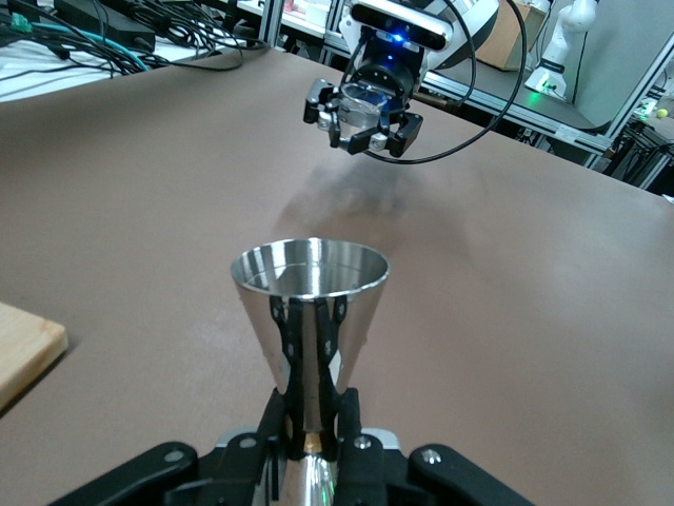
I need to know which of the spot at pixel (569, 354) and the cutting board at (26, 349) is farther from the camera. -> the spot at pixel (569, 354)
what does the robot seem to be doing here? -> The gripper is holding, or closing on, a shiny double-cone metal cup at its narrow middle.
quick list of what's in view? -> metal jigger, black gripper fingers, robot arms, cables, wooden piece, brown table
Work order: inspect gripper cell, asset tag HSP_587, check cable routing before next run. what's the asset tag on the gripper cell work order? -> The asset tag is HSP_587.
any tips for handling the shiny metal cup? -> Grip it at the narrow waist and keep it upright, since the polished metal may slip.
